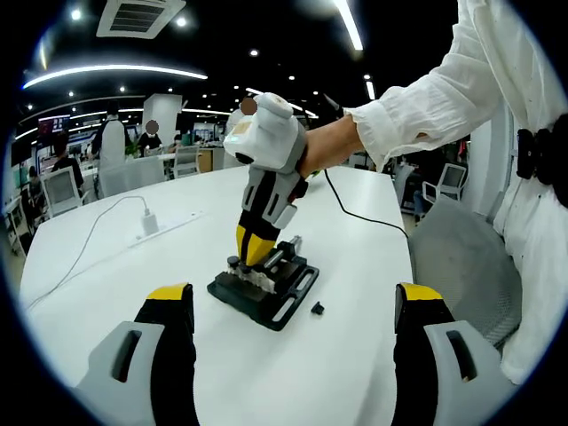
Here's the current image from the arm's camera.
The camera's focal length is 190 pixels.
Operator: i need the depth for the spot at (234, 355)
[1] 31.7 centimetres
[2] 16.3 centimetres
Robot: [2] 16.3 centimetres
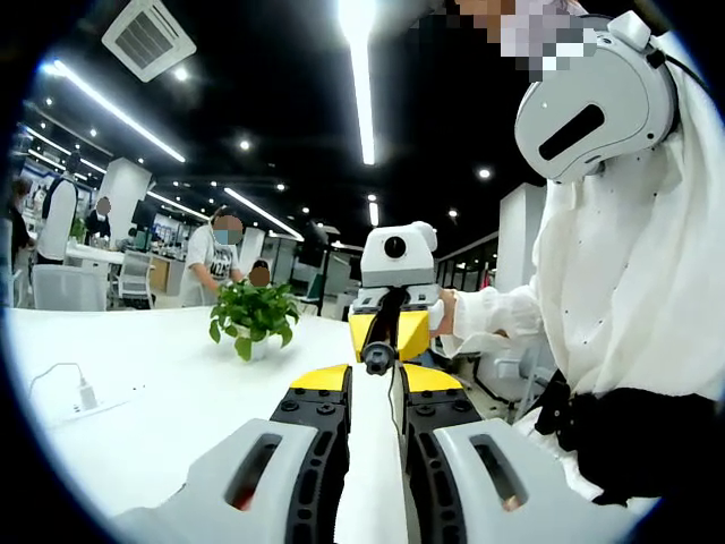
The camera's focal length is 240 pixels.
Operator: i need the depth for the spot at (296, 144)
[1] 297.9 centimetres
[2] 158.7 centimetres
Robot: [1] 297.9 centimetres
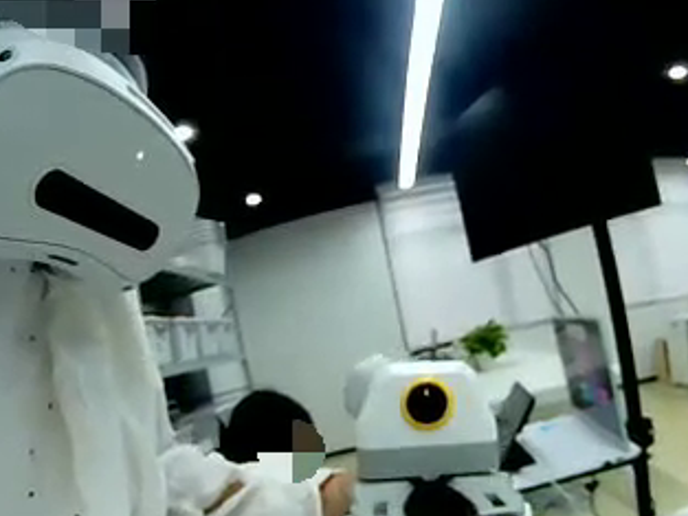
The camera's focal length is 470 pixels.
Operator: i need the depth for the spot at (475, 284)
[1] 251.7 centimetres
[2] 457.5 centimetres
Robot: [2] 457.5 centimetres
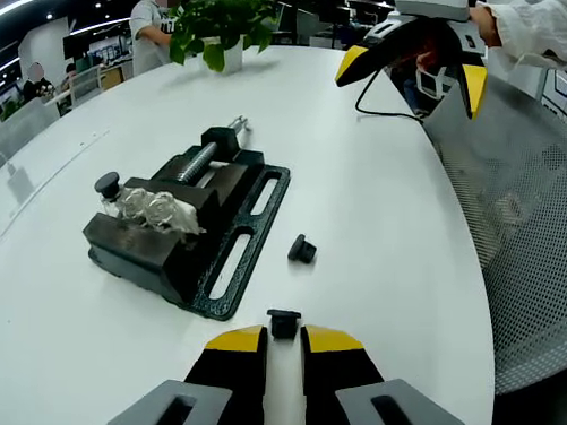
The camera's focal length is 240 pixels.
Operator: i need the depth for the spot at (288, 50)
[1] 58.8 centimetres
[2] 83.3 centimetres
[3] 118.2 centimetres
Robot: [3] 118.2 centimetres
